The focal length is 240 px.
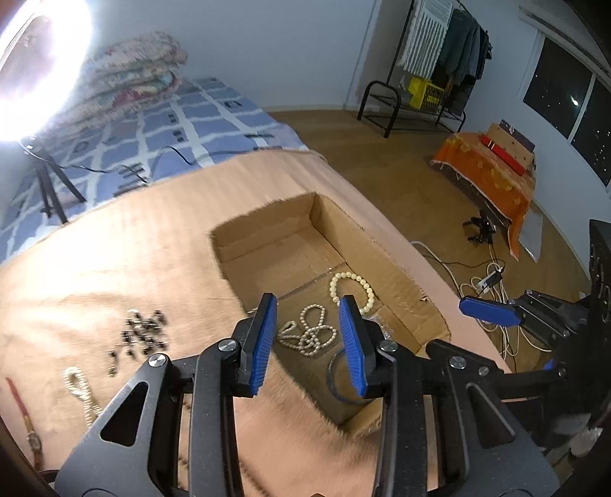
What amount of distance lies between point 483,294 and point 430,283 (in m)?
0.645

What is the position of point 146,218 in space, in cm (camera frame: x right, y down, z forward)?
(-25.9, -3.7, 31.6)

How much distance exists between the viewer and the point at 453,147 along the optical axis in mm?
1220

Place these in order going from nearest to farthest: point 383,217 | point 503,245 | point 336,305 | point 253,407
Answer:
point 253,407 → point 336,305 → point 383,217 → point 503,245

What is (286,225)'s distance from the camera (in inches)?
13.03

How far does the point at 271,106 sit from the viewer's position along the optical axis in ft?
4.919

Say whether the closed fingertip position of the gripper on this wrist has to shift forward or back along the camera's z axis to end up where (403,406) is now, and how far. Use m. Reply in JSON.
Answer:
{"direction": "back", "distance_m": 0.082}

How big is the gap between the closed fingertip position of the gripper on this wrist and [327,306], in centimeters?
15.7

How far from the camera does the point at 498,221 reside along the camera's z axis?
1157mm

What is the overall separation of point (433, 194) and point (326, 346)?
3.959 ft

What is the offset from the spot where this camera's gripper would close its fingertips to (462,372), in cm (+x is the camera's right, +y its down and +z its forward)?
(5.2, 0.9, -7.4)

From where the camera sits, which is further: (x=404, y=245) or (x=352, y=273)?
(x=404, y=245)

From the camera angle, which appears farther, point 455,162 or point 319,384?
point 455,162

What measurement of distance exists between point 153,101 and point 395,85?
199.3 centimetres

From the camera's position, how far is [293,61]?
1.292 m

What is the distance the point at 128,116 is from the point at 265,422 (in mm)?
1002

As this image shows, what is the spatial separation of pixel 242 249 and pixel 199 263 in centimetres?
6.2

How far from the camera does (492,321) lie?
5.54 inches

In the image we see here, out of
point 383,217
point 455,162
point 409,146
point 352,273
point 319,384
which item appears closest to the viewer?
point 319,384

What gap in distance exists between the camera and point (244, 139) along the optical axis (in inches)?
21.34

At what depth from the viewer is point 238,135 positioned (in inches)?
21.86

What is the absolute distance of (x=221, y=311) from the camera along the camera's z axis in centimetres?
25.6

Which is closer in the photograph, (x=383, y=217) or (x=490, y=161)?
(x=383, y=217)

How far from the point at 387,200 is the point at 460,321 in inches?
31.71

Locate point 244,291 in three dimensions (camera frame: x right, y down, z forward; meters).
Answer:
(-0.074, 0.060, 0.270)

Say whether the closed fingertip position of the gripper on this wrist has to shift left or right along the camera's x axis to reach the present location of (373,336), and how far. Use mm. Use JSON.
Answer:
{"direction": "right", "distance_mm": 27}

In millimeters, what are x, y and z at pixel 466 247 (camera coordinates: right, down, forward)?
(749, 30, 926)
